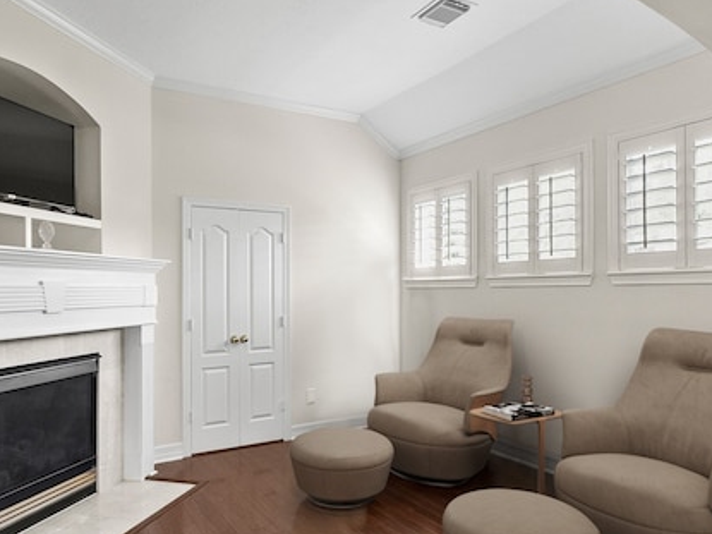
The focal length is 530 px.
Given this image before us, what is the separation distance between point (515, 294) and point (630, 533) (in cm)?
224

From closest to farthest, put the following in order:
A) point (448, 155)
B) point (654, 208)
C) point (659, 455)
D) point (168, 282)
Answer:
point (659, 455) < point (654, 208) < point (168, 282) < point (448, 155)

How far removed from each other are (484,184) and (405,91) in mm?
1102

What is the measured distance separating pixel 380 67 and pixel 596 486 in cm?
337

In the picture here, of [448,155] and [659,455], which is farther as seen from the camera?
[448,155]

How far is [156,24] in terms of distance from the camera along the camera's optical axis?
11.9 ft

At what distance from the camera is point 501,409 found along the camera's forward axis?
11.9ft

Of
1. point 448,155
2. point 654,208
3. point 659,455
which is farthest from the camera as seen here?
point 448,155

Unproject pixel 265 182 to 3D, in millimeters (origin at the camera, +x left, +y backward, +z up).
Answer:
(841, -4952, 766)

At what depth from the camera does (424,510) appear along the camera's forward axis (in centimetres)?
335

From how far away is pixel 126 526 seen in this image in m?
3.07

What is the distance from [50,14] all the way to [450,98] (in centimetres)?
304

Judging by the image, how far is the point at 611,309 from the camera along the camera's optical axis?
12.2 feet

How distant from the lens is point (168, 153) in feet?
14.6

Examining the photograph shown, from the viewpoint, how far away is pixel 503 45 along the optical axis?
12.9ft

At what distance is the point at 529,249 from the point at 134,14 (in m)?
3.30

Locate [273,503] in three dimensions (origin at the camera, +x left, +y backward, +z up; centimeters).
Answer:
(55, -346, -157)

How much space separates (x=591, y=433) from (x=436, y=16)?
2.76 m

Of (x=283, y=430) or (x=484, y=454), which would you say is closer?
(x=484, y=454)

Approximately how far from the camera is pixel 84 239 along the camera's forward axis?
3.75 meters

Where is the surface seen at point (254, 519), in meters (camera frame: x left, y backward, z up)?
(0.63, -3.21, -1.56)

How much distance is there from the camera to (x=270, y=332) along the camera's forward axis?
16.1 feet
